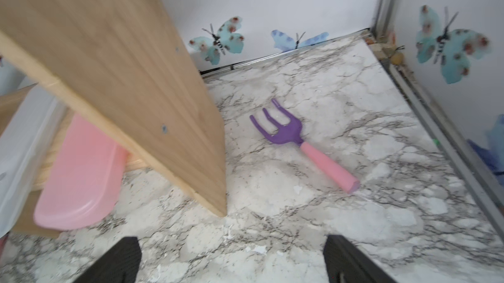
Prompt: Is the pink handle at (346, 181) in the direction the gripper goes when it moves right in the camera image?
Response: yes

Prompt: Gust hitting the pink handle on its centre-facing side: would it move left or right in the photo?
Response: right

Prompt: Relative to the pink case at (81, 191), is steering to the left a move away from or toward it?
Response: toward

